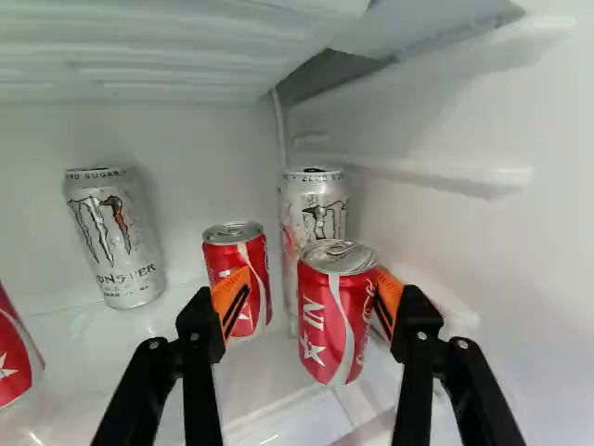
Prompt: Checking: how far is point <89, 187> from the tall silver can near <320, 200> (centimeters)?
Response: 21.4 centimeters

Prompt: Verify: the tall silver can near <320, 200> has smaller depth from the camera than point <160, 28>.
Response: No

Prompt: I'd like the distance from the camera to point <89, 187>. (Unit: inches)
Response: 7.9 inches

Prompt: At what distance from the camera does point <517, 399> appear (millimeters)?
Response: 117 millimeters

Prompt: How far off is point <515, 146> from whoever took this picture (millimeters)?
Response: 101 millimeters

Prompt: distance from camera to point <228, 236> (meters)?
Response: 0.186 meters

